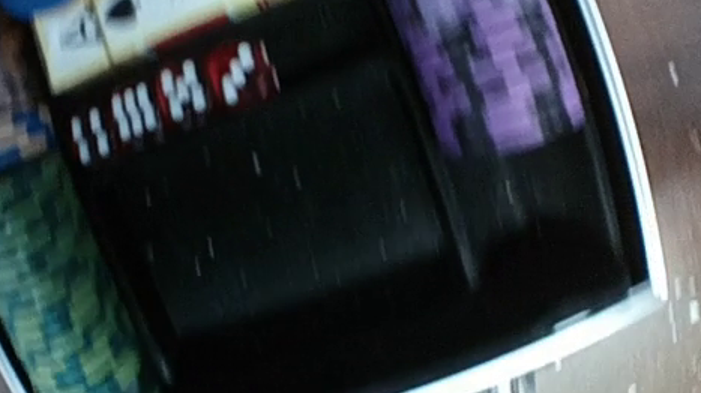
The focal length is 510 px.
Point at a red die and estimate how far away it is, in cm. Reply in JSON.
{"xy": [242, 77], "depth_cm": 13.2}
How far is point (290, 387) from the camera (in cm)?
13.9
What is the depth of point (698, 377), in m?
0.16
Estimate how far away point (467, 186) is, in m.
0.14
